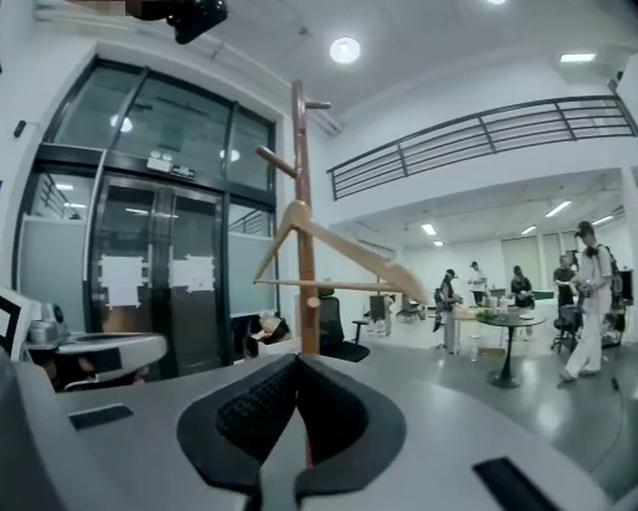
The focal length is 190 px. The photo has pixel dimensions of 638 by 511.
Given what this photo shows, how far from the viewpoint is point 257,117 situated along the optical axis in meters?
3.344

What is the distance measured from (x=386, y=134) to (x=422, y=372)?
4.331 meters

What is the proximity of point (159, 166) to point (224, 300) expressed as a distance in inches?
80.06

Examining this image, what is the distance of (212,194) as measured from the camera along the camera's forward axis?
7.967 ft

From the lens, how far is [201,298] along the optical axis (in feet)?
7.124

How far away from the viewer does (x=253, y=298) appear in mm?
2841

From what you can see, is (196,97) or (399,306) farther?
(399,306)

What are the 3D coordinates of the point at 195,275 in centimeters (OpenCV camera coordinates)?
(-161.9, 26.6, 214.1)

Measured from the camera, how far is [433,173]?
285.5 centimetres

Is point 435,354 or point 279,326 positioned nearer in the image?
point 279,326

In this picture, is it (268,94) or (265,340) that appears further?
(268,94)

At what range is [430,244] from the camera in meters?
6.264

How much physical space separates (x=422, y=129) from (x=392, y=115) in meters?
0.792

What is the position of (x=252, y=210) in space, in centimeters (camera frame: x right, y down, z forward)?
(-113.2, -79.1, 305.0)

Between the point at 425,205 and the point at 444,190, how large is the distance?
0.488m

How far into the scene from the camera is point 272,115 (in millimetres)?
3422

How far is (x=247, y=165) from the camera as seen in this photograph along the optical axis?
312.3 centimetres
